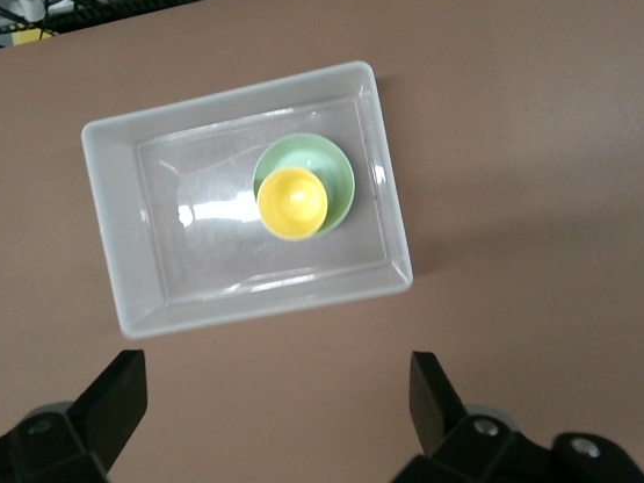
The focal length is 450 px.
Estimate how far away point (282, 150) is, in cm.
55.6
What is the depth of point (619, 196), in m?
0.54
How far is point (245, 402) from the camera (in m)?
0.58
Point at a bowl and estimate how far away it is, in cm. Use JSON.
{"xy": [332, 163], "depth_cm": 54.5}
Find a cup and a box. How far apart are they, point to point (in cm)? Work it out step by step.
Cup: at (292, 206), depth ≈ 48.7 cm
Box: at (116, 228), depth ≈ 50.7 cm
Offset in the image plane ≈ 20.2 cm
Depth offset = 50.7 - 48.7 = 2.0 cm
Total distance = √(offset in the image plane² + depth offset²) = √(20.2² + 2.0²) = 20.3 cm
